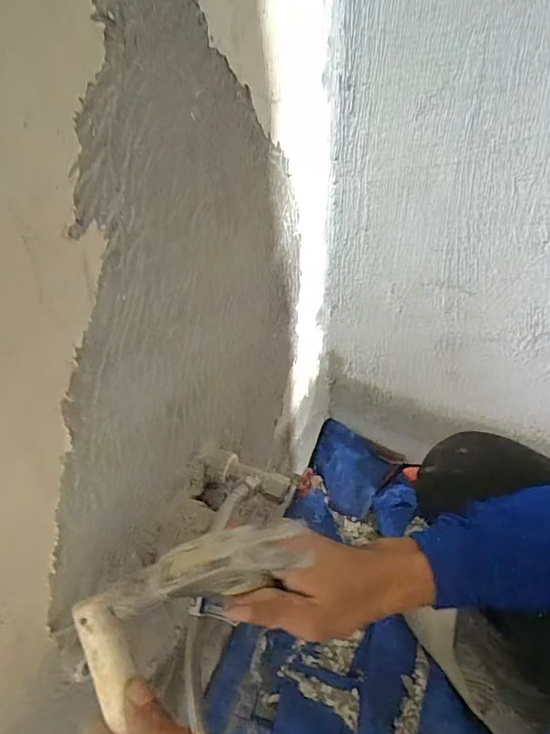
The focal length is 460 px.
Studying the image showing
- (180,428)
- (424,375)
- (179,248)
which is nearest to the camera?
(179,248)

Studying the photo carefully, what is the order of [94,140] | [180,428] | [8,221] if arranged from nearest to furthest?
[8,221]
[94,140]
[180,428]

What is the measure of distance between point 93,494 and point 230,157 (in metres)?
0.30

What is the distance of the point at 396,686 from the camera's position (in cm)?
70.3

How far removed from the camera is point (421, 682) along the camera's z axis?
0.70 meters

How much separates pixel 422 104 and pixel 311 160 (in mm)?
154

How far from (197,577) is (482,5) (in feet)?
1.94

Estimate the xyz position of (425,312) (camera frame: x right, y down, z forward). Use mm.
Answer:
(232, -83, 707)

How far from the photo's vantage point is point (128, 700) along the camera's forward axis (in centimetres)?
29.5

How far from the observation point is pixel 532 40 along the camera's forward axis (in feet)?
1.53

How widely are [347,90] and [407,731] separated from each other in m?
0.87

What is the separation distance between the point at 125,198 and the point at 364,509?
2.555 ft

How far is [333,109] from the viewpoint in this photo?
0.56 meters

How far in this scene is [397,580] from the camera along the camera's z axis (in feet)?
1.12

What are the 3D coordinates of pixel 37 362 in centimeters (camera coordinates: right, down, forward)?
(-13.8, -0.2, 26.7)

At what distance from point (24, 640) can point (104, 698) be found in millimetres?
70

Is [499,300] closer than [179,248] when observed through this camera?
No

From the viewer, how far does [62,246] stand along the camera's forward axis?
262 millimetres

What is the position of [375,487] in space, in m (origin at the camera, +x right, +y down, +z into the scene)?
(0.203, 0.242, 0.924)

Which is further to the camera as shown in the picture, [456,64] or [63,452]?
[456,64]

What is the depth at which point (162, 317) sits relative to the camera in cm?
36.4

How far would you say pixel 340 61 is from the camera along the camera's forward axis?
53.0 cm

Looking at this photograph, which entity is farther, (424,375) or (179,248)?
(424,375)
